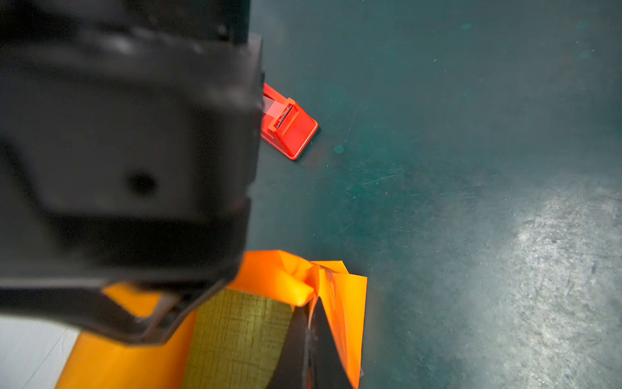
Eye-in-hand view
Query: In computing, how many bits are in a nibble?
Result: Four bits
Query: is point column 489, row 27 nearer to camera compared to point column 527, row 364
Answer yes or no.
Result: No
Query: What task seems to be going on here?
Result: The gripper seems to be folding or handling some orange sheet material.
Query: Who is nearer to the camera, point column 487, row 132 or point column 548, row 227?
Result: Point column 548, row 227
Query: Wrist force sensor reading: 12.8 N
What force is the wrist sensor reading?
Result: The wrist force sensor reads 12.8 N.
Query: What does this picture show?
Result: A black gripper is over a dark green surface, with its tip at a creased orange sheet beside an olive-yellow item, and a small red object lies further off.
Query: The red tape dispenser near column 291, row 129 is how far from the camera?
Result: 27.7 cm
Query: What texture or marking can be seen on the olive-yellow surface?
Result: Fine lines
